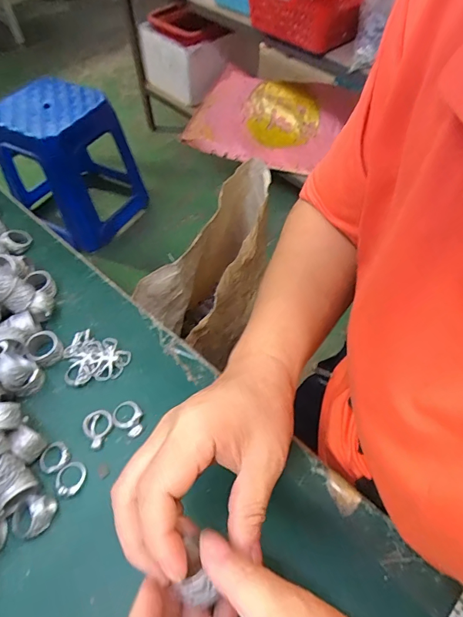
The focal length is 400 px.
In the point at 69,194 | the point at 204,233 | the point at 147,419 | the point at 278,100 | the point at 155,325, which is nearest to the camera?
the point at 147,419

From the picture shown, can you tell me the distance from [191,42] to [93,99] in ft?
1.27

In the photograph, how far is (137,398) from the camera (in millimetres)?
330

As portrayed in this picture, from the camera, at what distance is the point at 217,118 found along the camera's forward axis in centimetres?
124.2

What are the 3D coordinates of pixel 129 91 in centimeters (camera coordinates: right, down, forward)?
(-41.5, -88.2, 162.5)

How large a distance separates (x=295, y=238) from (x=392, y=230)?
118 mm

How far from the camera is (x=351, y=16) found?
33.31 inches

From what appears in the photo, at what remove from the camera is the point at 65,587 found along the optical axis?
25.7 cm

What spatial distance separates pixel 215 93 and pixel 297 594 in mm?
1338

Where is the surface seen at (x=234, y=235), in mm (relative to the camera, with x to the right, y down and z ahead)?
(6, -141, 774)

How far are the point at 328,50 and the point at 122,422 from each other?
3.036 feet

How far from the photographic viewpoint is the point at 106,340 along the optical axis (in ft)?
1.16

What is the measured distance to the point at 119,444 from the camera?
1.017 ft

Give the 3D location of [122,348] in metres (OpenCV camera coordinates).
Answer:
(-0.098, 0.036, 0.358)

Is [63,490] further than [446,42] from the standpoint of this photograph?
Yes

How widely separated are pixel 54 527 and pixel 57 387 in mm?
107

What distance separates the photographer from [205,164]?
1.48m

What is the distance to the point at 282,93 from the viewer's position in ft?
4.01

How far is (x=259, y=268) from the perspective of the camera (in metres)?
0.59

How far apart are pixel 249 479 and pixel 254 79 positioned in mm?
1288

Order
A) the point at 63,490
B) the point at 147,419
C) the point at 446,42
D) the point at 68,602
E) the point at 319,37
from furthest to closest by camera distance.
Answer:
the point at 319,37 → the point at 147,419 → the point at 63,490 → the point at 68,602 → the point at 446,42

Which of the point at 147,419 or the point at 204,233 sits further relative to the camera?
the point at 204,233

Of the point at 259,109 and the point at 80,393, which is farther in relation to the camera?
the point at 259,109
